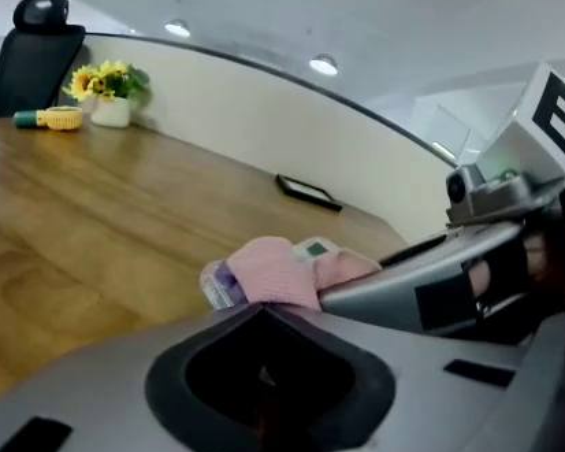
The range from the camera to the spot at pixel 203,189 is 12 inches.
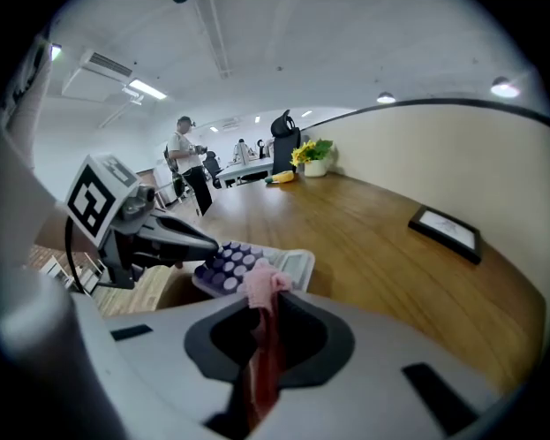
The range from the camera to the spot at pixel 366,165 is 17 inches.
